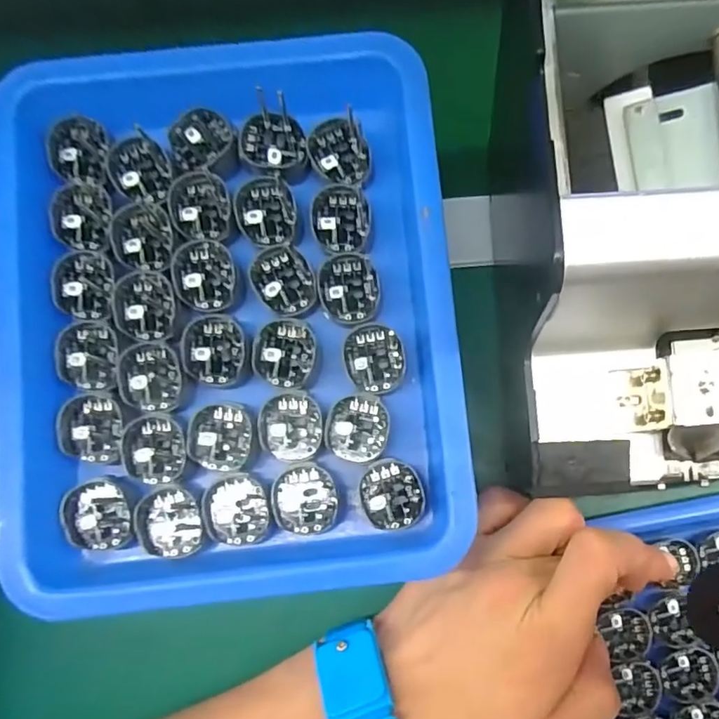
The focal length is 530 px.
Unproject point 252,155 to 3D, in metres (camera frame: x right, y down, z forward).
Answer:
(-0.040, -0.081, 0.252)

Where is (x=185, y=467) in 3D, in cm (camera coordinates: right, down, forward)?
(-6.6, 4.5, 22.0)

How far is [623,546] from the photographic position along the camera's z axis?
0.18m

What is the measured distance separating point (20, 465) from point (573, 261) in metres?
0.21

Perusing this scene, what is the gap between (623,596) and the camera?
22.6cm

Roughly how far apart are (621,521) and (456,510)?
0.368 feet

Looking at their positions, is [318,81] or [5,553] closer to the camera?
[5,553]

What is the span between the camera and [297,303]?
233mm

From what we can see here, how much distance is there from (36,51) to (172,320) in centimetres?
129.6

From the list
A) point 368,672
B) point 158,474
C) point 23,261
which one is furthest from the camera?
point 23,261

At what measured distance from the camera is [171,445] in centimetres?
22.3

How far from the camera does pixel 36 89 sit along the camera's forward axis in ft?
0.86

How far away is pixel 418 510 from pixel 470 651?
0.06 meters

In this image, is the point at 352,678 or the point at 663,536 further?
the point at 663,536

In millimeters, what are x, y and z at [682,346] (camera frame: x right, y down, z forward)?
(129, -5, 195)

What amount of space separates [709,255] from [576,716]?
0.556 feet

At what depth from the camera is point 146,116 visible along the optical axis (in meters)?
0.26

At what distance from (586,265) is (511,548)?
12.4 centimetres

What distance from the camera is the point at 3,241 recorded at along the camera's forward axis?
0.803ft

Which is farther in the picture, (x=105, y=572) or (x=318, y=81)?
(x=318, y=81)

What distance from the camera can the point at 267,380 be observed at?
22.6cm

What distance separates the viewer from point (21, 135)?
0.26 meters

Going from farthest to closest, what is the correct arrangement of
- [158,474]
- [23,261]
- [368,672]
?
[23,261]
[158,474]
[368,672]
